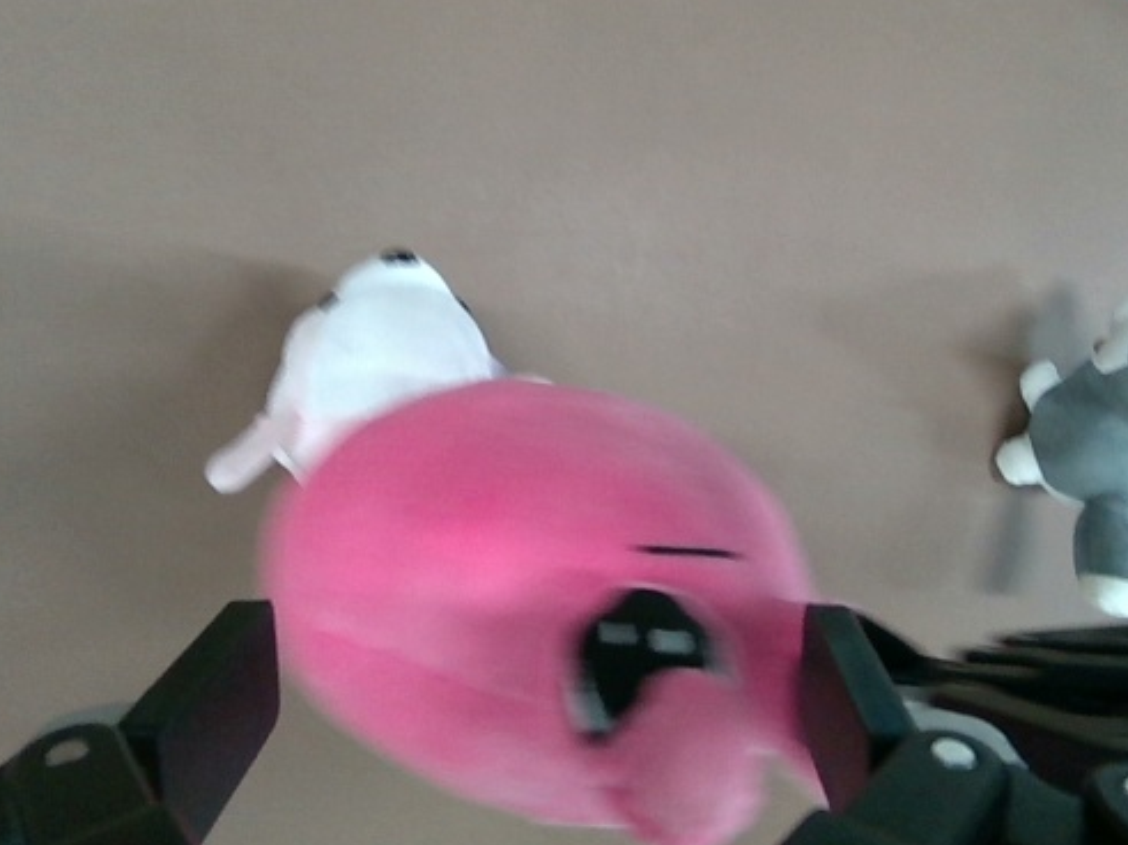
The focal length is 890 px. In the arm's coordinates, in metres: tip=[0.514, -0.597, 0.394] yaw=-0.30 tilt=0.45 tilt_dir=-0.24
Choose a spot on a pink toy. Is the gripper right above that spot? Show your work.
Pink toy: pixel (534, 586)
Where the gripper would land: (539, 656)
Offset right in the picture ≈ 0.000 m
Offset up in the picture ≈ 0.013 m
Picture right, in the arm's axes = (cos(yaw), sin(yaw)) = (cos(-0.30), sin(-0.30)) = (0.955, -0.296)
Picture up, in the arm's axes = (-sin(yaw), cos(yaw)) = (0.296, 0.955)
Move = offset right × picture right + offset up × picture up = 0.000 × (0.955, -0.296) + 0.013 × (0.296, 0.955) = (0.004, 0.012) m
Goal = tip + move = (0.514, -0.597) + (0.004, 0.012) = (0.518, -0.585) m
Length of the move = √(0.004² + 0.012²) = 0.013 m
Lined up (within 0.02 m)? 0.013 < 0.02, so yes
